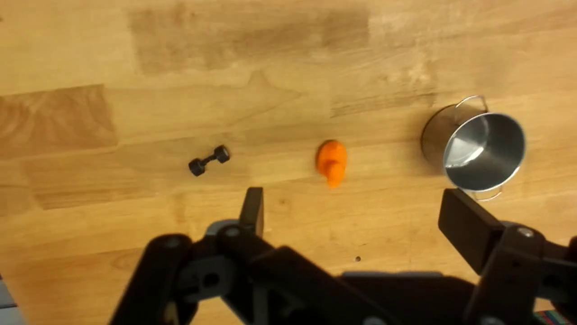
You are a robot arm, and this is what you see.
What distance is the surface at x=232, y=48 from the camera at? Roughly 39 cm.
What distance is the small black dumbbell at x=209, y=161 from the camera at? Roughly 43 cm.
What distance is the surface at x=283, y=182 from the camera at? Roughly 45 cm.
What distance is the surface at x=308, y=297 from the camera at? Roughly 8 cm.
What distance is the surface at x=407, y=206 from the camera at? Roughly 47 cm.
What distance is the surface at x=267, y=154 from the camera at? Roughly 43 cm.
